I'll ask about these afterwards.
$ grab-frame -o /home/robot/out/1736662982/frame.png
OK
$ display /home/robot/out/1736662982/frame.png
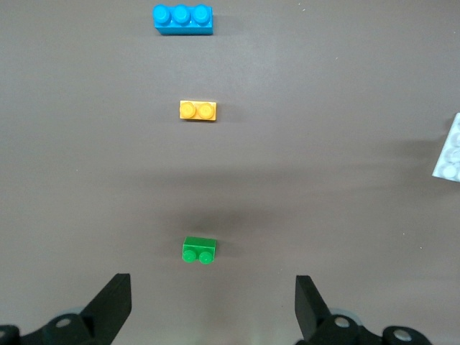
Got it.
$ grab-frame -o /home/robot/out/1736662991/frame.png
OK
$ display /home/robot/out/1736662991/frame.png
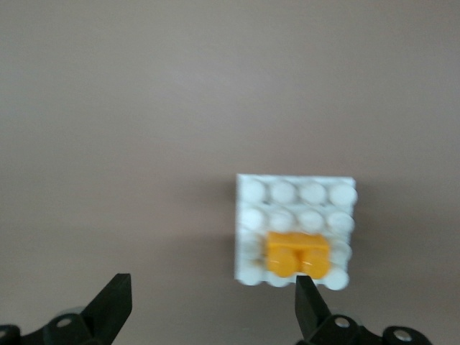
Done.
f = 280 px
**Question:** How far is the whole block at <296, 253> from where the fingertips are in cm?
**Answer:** 13.9 centimeters

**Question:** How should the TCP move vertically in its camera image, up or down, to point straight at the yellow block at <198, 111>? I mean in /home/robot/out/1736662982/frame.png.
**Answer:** up

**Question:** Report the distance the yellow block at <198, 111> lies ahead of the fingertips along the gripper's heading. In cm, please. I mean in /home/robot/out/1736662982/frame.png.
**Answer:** 33.1 centimeters

